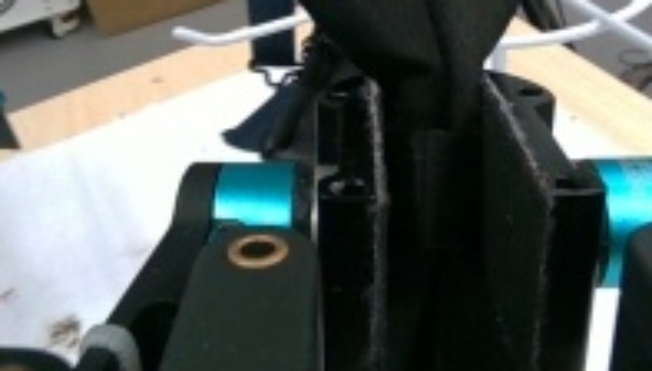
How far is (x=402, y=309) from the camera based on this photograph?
0.299 feet

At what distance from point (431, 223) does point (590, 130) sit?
40.6 centimetres

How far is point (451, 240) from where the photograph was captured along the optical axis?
9.5 cm

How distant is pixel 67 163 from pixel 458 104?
0.457 m

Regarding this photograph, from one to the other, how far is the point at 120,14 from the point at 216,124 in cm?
153.6

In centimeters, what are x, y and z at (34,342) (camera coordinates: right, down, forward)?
(-15.5, 8.3, 40.0)

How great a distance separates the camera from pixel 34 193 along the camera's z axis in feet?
1.608

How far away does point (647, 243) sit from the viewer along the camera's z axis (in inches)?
2.68

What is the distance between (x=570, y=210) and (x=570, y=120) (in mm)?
427

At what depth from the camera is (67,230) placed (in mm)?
461

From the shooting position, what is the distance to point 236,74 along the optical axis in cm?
56.7

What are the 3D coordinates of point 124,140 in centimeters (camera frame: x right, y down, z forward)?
(-14.4, -3.3, 52.0)

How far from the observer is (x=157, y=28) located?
1.948 metres

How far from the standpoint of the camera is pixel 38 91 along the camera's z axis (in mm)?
1795

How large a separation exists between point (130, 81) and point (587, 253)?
569 millimetres

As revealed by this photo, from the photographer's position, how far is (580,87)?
0.524 meters

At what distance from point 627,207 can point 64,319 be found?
0.380 metres

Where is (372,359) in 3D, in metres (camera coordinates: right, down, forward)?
(0.005, 0.019, 0.082)
